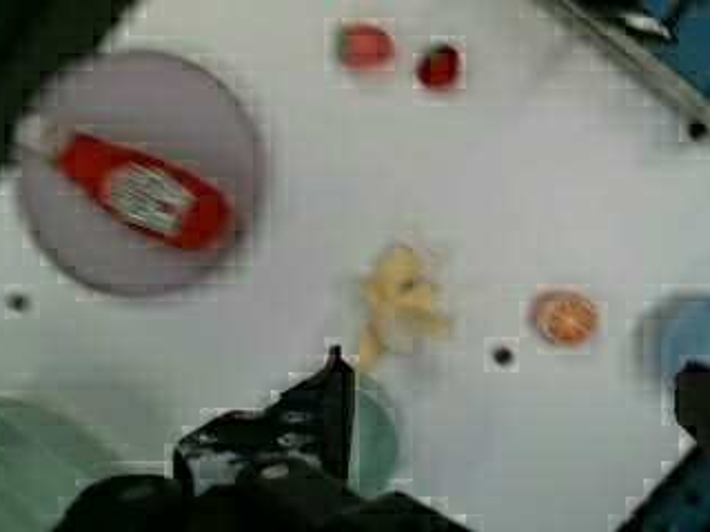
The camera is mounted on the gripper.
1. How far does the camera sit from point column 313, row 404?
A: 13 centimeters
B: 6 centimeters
A
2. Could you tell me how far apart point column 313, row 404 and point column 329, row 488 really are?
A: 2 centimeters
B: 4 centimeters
B
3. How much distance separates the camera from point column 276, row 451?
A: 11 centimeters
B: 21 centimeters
A
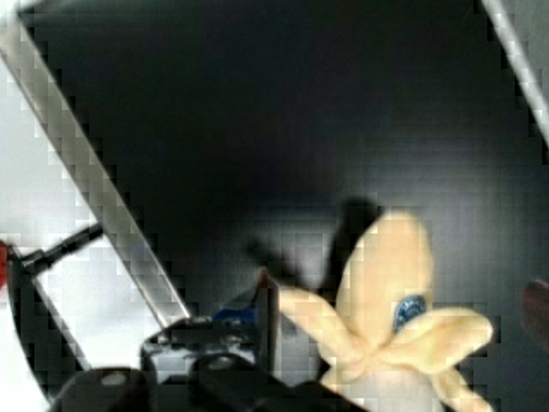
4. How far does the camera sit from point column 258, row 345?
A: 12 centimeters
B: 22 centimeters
A
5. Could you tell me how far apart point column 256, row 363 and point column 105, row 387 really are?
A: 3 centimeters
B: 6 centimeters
A
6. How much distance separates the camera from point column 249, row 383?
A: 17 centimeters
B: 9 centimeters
B
